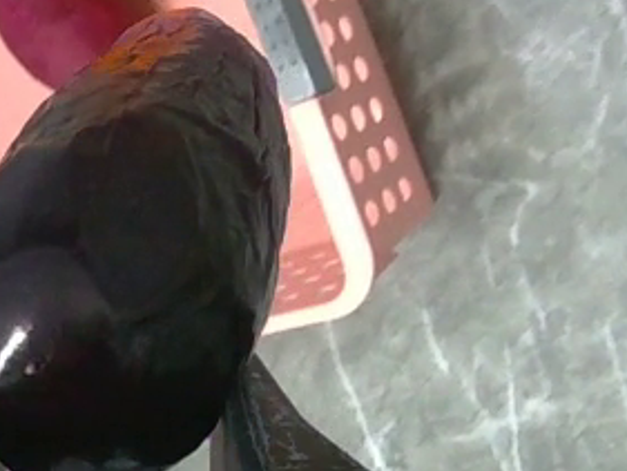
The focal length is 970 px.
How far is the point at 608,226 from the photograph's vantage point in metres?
0.34

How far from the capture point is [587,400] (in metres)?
0.36

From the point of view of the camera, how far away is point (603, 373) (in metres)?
0.36

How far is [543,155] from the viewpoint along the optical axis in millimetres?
343

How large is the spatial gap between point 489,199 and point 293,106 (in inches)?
4.05

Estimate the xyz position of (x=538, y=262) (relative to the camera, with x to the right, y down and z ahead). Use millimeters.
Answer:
(77, 9, 356)

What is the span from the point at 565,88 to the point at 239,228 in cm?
23.2

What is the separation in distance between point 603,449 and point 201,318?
0.931 ft

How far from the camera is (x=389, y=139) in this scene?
34.3cm

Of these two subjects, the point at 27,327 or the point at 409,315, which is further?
the point at 409,315

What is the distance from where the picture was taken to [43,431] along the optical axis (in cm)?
11.0

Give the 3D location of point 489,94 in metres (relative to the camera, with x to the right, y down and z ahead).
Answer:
(0.059, -0.048, 0.345)

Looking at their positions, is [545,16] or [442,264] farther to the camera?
[442,264]

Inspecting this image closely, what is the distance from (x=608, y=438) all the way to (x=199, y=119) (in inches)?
10.89

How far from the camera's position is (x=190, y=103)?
13.3 cm

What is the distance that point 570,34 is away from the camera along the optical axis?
0.33 metres

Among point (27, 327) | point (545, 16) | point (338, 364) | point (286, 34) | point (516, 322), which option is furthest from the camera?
point (338, 364)

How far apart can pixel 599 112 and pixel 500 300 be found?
0.253 ft

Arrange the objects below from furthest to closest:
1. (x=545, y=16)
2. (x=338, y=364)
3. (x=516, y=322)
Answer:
(x=338, y=364) > (x=516, y=322) > (x=545, y=16)

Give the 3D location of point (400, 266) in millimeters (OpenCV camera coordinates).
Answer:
(32, 12, 381)

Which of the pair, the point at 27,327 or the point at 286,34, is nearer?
the point at 27,327

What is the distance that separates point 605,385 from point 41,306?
287 millimetres

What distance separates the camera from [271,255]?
5.40 inches
